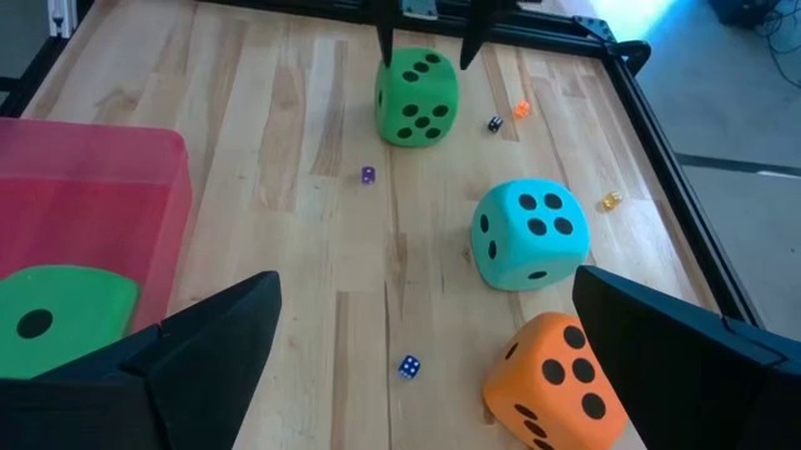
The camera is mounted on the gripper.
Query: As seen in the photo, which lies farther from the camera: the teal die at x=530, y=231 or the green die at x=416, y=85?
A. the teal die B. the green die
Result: B
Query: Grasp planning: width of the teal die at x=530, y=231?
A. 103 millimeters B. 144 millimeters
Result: A
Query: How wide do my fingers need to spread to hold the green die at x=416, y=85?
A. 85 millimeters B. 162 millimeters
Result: A
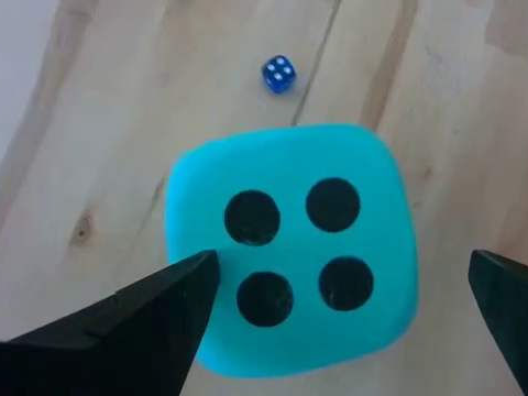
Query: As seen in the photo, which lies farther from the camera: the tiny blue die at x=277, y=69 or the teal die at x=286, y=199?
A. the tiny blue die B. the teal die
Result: A
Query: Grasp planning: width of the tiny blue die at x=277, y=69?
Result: 16 millimeters
